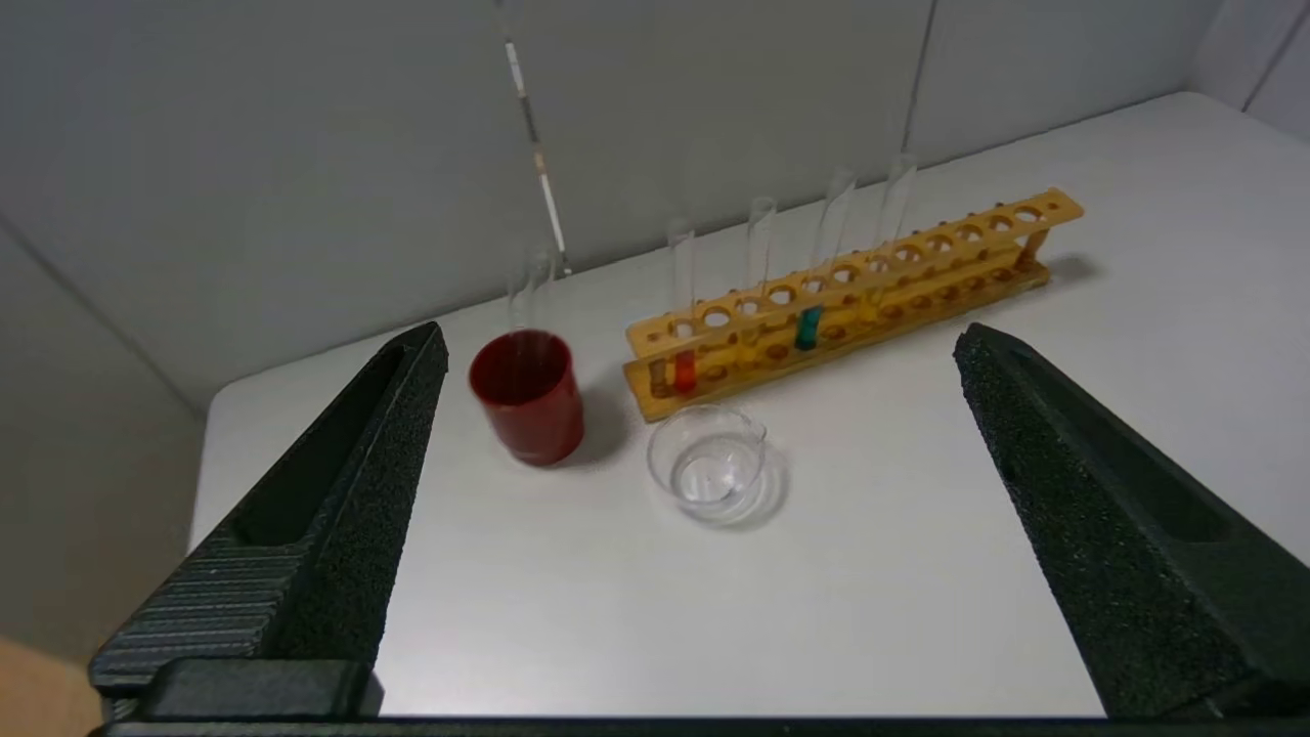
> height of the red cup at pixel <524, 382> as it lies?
3.3 inches.
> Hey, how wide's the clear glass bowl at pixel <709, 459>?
3.7 inches.
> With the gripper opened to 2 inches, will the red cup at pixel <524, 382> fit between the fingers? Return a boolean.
False
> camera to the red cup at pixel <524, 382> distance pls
21.7 inches.
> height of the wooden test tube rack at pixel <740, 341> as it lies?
3.4 inches.
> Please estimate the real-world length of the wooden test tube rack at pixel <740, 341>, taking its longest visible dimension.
15.4 inches.
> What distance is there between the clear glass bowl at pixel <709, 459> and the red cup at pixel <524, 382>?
6.5 inches.
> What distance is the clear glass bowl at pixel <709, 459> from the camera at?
20.9 inches.
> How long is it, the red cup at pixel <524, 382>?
4.4 inches.
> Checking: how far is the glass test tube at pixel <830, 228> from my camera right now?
27.3 inches.
